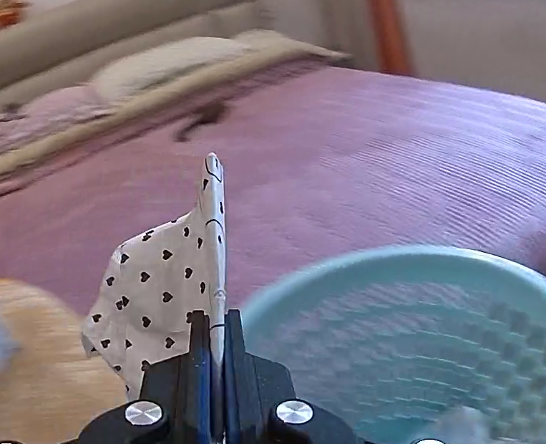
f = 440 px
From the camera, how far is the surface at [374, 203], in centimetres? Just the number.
74.4
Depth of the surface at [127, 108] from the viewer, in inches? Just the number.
59.0
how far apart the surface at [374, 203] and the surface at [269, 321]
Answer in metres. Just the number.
0.474
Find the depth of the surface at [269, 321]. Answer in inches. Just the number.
12.5
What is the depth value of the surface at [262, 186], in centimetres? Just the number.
89.7
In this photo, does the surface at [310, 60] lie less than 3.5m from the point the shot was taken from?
yes
